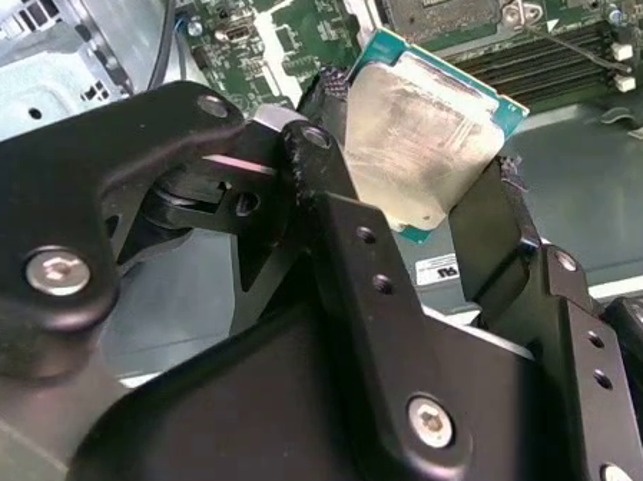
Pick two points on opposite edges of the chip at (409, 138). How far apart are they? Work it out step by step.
Actual size ≈ 4.0 cm
Opposite edges: (346, 100), (475, 178)
Apparent size = sqrt((475 - 346)^2 + (178 - 100)^2) = 151 px
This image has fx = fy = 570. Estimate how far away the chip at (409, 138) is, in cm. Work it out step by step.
Distance = focal length * actual size / apparent size = 570 * 4.0 / 151 = 15.1 cm
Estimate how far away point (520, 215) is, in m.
0.133
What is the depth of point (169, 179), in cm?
9.9
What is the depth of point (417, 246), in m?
0.288
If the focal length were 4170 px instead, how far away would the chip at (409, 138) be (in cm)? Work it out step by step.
Distance = focal length * actual size / apparent size = 4170 * 4.0 / 151 = 110.5 cm
